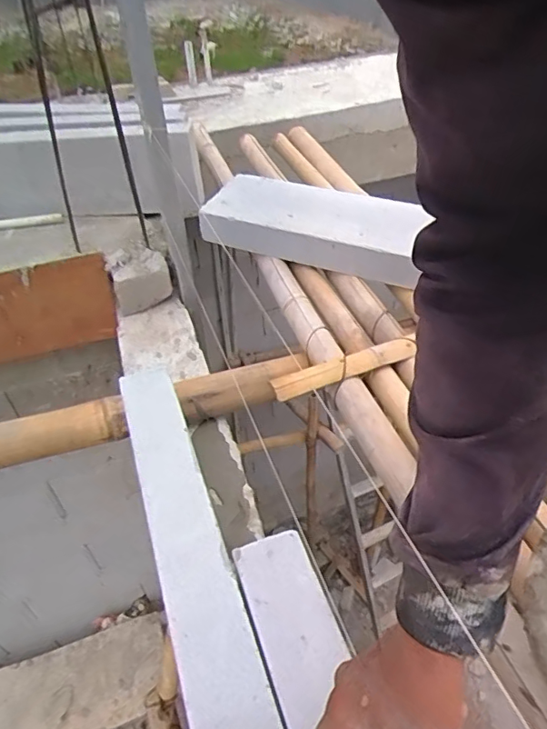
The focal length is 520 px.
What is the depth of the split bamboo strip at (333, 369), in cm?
85.9
